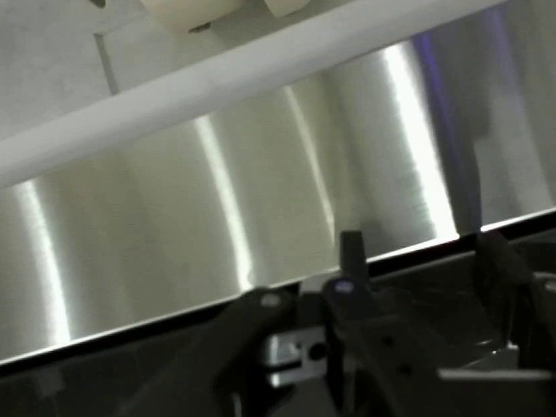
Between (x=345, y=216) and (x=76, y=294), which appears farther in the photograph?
(x=76, y=294)

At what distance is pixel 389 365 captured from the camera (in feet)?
0.286

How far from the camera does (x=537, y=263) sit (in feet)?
0.536

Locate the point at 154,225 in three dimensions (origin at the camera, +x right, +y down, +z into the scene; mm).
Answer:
(-51, 7, 210)

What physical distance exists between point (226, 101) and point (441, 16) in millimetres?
94

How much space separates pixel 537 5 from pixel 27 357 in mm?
254

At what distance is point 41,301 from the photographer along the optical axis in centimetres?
22.9

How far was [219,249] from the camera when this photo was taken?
0.201 m

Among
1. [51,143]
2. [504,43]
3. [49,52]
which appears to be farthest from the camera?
[49,52]

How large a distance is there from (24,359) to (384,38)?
0.697 feet

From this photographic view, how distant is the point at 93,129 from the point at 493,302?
0.190 meters

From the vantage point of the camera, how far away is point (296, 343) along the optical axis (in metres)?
0.116

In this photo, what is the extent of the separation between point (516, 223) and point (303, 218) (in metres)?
0.078

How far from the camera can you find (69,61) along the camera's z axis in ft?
3.053

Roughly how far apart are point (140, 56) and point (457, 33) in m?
0.813

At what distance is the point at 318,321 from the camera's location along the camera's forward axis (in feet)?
0.390

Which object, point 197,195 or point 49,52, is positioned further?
point 49,52

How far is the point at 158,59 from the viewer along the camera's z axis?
884mm

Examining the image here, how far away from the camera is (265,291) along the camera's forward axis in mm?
120

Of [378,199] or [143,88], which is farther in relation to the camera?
[143,88]

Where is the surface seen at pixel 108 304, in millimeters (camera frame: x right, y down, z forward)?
(-72, 41, 219)

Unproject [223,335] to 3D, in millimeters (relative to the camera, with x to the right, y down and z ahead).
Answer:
(-11, 27, 106)

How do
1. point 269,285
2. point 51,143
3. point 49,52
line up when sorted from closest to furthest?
point 269,285 → point 51,143 → point 49,52
